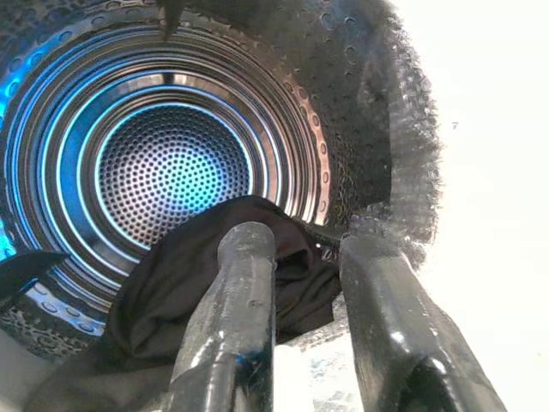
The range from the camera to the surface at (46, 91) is 21.9 inches.
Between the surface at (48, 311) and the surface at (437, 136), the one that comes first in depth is the surface at (437, 136).
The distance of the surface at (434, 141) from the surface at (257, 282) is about 8.0 inches.
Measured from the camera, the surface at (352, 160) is 23.6 inches away.
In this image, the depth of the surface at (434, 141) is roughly 9.0 inches.
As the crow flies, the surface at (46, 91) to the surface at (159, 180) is 9.2 inches.
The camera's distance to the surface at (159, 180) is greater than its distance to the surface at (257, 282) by 24.3 inches.
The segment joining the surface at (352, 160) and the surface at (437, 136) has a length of 14.8 inches.
